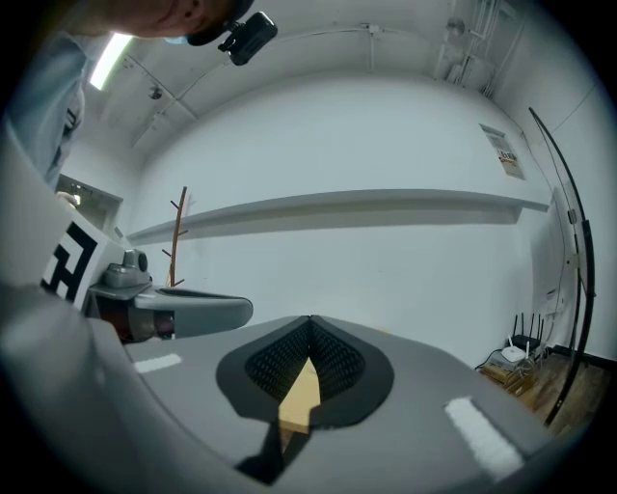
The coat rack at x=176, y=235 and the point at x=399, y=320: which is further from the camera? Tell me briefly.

It's the coat rack at x=176, y=235.

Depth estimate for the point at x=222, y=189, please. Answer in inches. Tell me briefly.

36.5 inches from the camera.

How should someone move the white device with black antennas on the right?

Hold it by its body rather than its antennas, and take care not to pull on any cables.

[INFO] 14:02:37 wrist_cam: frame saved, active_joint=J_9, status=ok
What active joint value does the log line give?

J_9

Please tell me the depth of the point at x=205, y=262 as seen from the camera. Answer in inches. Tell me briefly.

The camera is 41.1 inches from the point at x=205, y=262.

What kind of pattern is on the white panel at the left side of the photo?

Bold black-and-white marker pattern

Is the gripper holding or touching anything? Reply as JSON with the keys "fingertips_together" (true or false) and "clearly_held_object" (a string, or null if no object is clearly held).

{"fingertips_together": true, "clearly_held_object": null}

